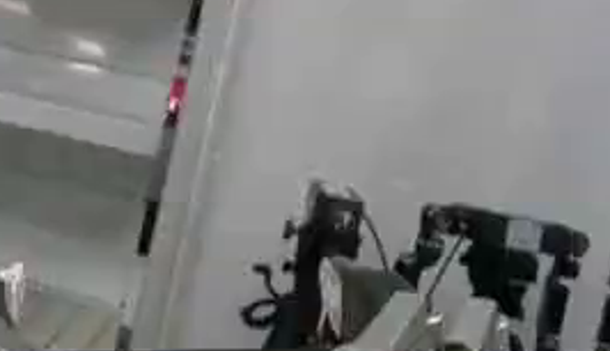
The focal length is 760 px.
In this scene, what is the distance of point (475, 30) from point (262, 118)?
1.529 ft

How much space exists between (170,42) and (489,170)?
2.291ft

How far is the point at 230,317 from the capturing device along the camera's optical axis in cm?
152.9

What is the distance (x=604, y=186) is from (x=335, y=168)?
0.541 meters

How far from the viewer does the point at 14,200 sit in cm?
137.6

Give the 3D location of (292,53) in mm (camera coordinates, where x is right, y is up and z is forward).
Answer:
(-31, 250, 1570)

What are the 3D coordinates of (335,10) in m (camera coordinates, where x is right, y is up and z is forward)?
(0.058, 0.339, 1.578)

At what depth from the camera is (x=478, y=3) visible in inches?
63.39

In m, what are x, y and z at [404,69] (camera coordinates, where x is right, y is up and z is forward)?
(0.195, 0.217, 1.600)

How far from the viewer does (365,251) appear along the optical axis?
157.3cm

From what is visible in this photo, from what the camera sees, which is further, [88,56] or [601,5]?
[601,5]

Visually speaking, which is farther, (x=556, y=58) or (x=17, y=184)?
(x=556, y=58)

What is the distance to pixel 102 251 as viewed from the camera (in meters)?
1.387

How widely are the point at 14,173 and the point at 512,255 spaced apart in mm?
870

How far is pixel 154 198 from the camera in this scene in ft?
3.000

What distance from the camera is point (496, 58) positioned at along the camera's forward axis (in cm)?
162.1

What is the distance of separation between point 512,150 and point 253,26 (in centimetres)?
58.0

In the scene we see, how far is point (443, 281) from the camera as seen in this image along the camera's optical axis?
1.512 meters

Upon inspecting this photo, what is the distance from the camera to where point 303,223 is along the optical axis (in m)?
1.196

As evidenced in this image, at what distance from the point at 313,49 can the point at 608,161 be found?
0.634 meters
